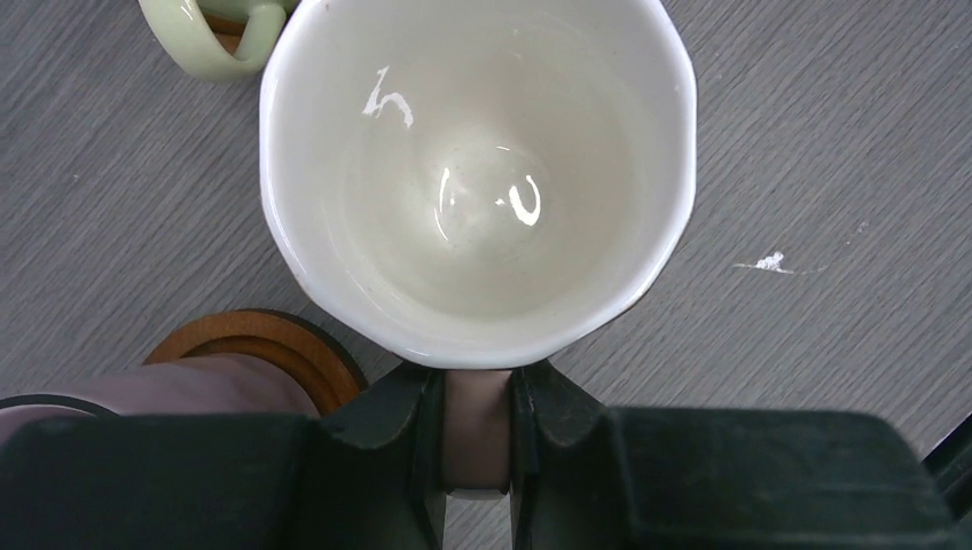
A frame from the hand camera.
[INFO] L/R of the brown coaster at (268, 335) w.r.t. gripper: left
